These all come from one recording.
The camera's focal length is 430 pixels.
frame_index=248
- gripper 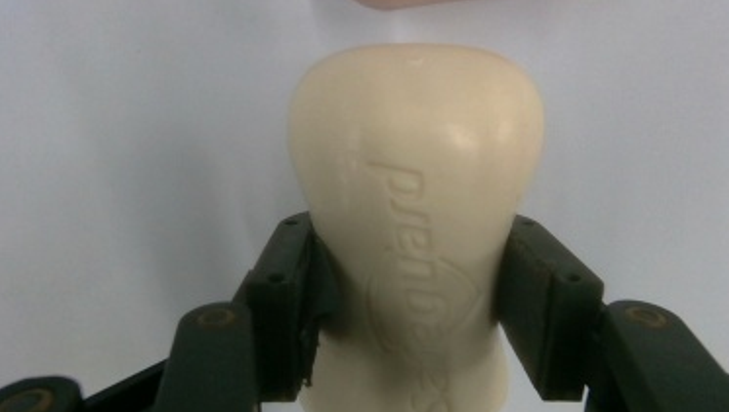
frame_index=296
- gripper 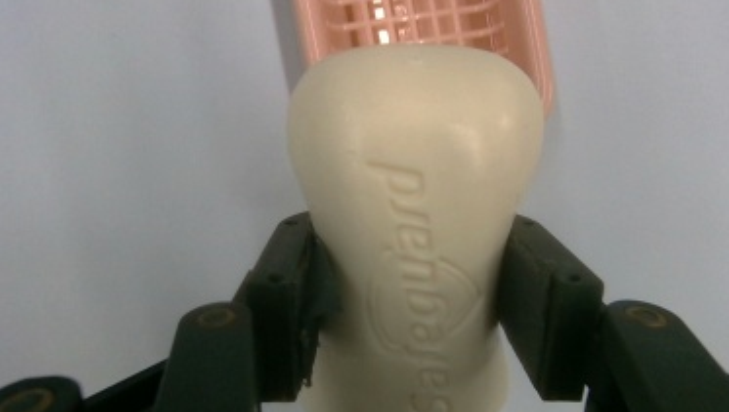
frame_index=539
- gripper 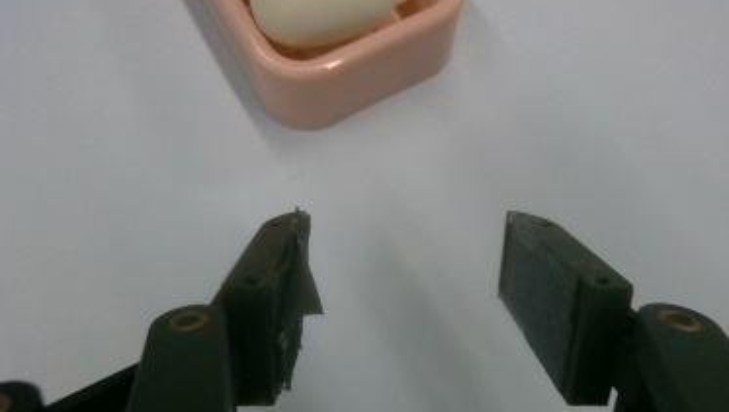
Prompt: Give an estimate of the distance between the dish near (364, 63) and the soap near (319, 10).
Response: My estimate is 23 millimetres.

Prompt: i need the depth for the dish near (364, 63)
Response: Roughly 150 millimetres from the viewpoint.

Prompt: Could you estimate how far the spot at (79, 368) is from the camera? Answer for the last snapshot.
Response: About 142 millimetres from the camera.

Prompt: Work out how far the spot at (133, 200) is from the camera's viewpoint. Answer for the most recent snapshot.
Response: Its depth is about 159 millimetres.

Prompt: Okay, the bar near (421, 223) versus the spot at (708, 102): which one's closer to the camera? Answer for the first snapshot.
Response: The closer one is the bar near (421, 223).

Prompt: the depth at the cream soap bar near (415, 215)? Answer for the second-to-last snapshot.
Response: About 76 millimetres.

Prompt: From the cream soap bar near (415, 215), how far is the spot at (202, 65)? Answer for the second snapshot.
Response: The distance is about 131 millimetres.

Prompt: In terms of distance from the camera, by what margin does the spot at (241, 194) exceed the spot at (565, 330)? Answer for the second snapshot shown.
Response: Around 100 millimetres, I think.

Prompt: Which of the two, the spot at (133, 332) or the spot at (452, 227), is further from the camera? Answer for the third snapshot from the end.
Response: Probably the spot at (133, 332).

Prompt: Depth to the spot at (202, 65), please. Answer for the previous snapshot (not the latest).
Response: Its depth is about 169 millimetres.

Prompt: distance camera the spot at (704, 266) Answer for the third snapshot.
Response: The depth is 159 millimetres.

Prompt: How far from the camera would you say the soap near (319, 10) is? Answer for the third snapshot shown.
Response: 139 millimetres or so.

